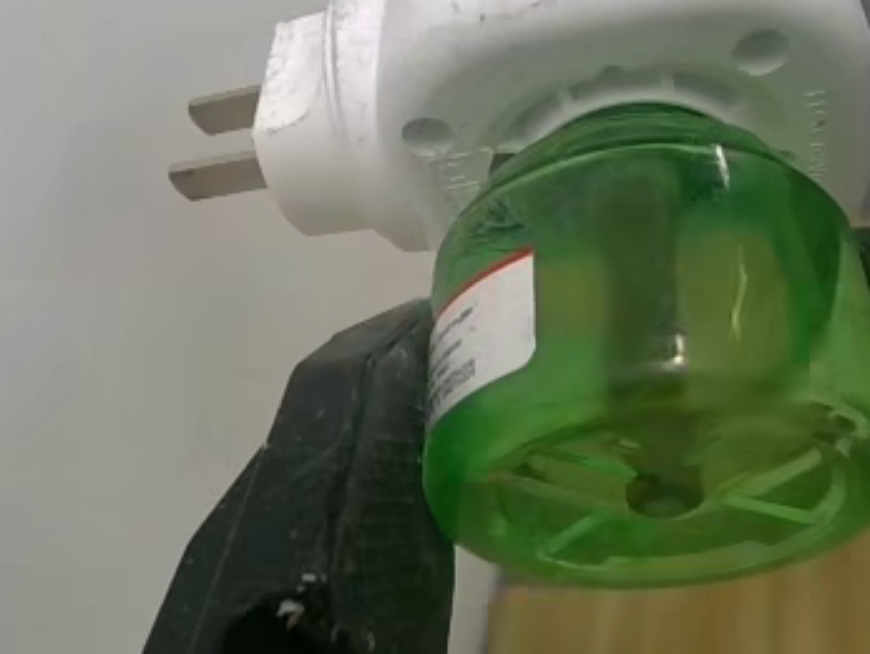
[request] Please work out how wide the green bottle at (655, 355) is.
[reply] Around 3.6 cm.
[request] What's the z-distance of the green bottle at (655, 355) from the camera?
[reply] Around 6.9 cm.
